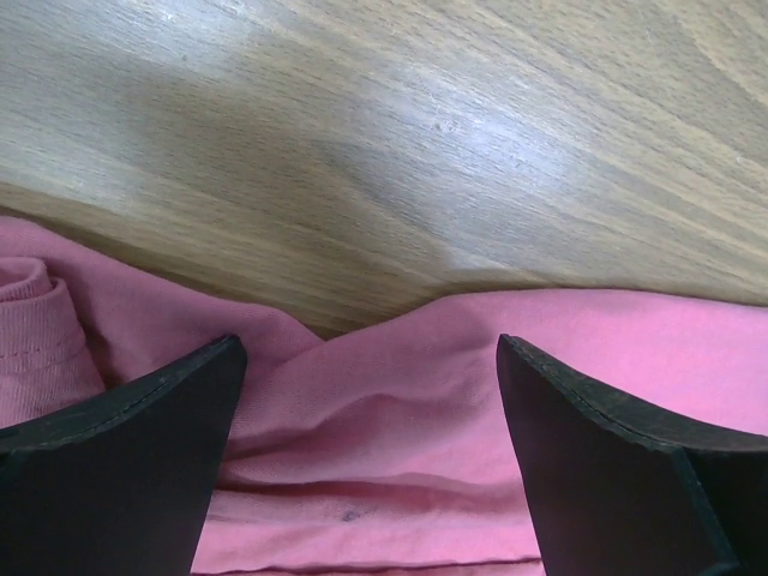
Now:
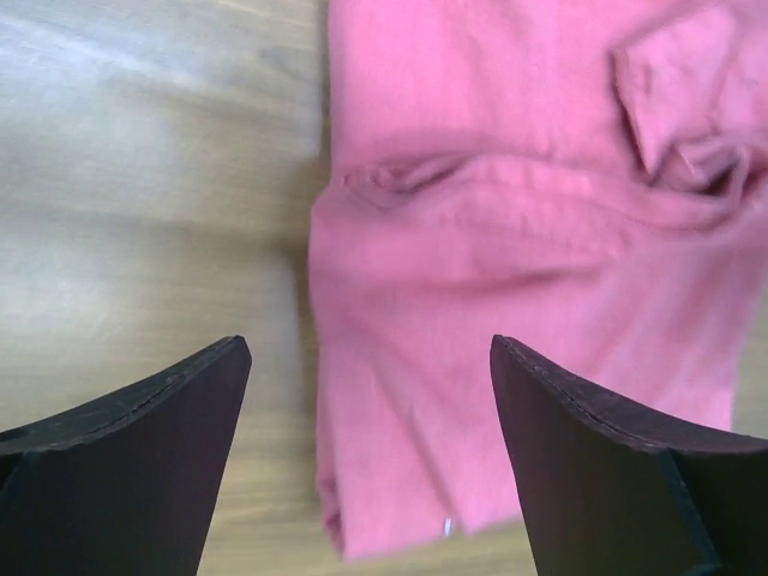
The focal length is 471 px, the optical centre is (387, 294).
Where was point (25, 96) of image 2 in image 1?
out of view
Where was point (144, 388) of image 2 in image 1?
on the gripper
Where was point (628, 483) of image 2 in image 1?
on the gripper
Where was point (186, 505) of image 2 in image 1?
on the gripper
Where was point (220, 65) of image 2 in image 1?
out of view
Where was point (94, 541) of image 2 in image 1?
on the gripper
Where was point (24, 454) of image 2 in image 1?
on the gripper
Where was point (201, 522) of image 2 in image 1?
on the gripper
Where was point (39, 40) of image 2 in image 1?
out of view
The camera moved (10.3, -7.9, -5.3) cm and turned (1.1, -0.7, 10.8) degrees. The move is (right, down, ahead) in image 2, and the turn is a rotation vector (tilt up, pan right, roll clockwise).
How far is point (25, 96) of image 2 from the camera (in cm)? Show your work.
In image 1: out of view, so can't triangulate
Depth: about 15.4 cm
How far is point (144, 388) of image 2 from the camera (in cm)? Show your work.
In image 1: it moves with the camera, so can't triangulate
Depth: about 9.9 cm
